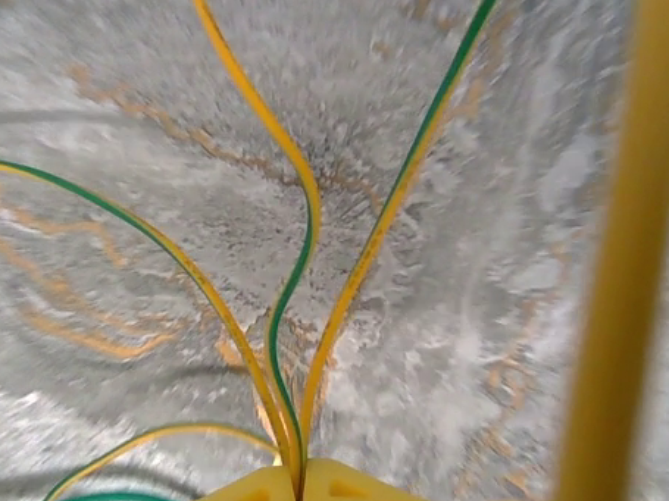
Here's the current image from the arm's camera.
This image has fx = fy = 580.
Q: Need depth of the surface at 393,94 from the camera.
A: 120 millimetres
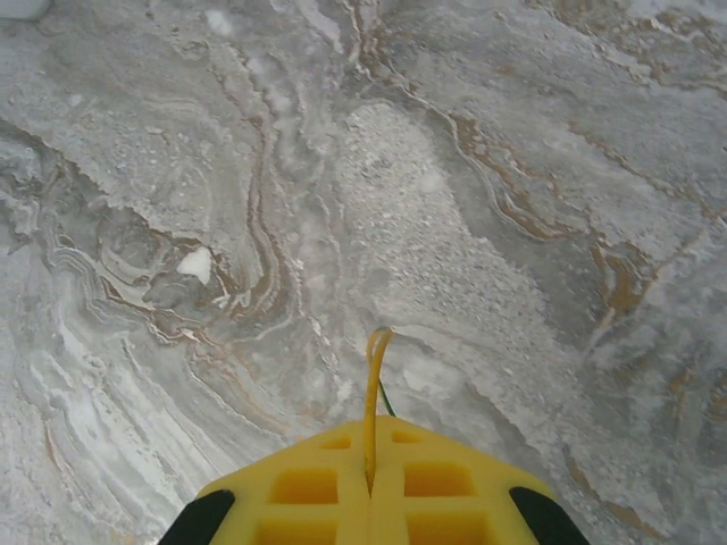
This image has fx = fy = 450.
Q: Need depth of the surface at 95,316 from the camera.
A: 235 millimetres
